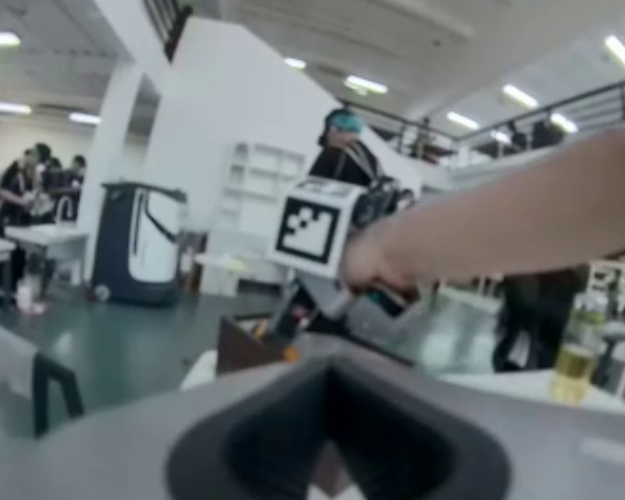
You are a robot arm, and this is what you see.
Query: Point to any container, then give the depth in cm.
Result: (245,343), 32 centimetres
Query: Tell me the distance from the viewpoint to the spot at (201,269). (Unit: cm) Leave out the unit.
Result: 323
